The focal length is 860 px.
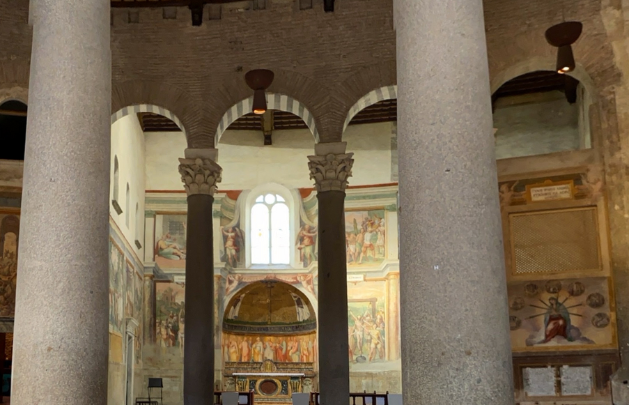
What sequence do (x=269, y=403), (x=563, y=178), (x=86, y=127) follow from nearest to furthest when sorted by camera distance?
(x=86, y=127), (x=563, y=178), (x=269, y=403)

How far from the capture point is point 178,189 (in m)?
24.3

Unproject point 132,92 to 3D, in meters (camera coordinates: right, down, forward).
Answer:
(-3.30, -2.00, 15.32)

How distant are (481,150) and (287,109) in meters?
9.63

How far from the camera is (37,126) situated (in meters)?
6.41

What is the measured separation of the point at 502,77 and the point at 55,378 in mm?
10707

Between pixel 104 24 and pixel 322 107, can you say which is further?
pixel 322 107

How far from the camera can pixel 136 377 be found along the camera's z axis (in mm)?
22647

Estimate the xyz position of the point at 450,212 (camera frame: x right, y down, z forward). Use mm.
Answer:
(932, 74, 6128)

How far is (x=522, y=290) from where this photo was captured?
14.5 metres

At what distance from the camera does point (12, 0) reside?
1524 cm

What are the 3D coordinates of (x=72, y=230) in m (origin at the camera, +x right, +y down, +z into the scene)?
(-1.80, 0.21, 6.23)

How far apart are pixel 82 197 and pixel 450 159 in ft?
8.89

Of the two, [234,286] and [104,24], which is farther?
[234,286]

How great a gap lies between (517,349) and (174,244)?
12363 millimetres

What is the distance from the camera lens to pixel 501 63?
14.8 meters

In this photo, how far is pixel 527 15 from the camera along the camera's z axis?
14761 millimetres

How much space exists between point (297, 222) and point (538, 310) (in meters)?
11.6

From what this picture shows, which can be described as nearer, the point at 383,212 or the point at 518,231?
the point at 518,231

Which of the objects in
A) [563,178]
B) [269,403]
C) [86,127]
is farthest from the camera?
[269,403]

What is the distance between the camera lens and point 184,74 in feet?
50.6

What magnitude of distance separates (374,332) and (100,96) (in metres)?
18.1

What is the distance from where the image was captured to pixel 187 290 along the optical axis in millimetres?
14684
